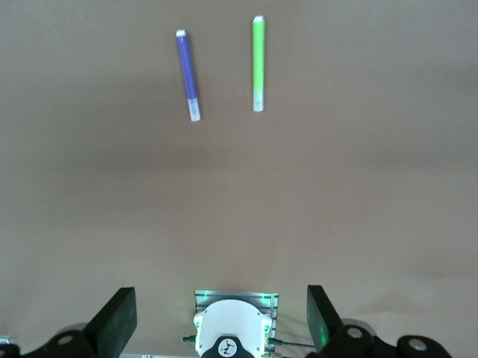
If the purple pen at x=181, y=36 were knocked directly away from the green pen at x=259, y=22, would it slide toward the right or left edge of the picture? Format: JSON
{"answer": "left"}

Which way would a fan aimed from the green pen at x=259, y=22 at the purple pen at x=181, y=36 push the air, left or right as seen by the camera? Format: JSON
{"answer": "left"}

